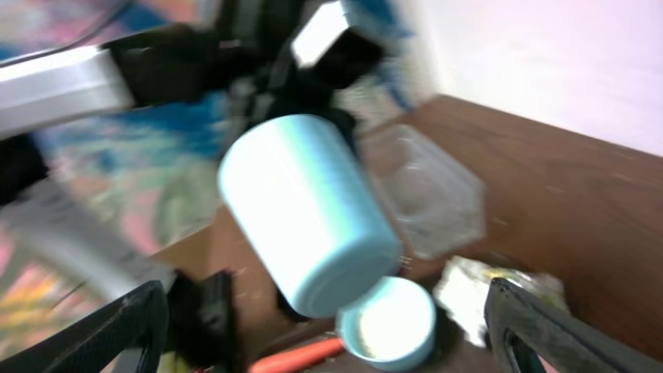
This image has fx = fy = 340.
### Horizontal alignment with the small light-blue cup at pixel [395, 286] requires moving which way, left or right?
Right

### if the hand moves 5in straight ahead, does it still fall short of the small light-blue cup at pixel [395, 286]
Yep

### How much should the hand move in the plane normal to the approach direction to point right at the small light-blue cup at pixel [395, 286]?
3.6in right and 9.8in down

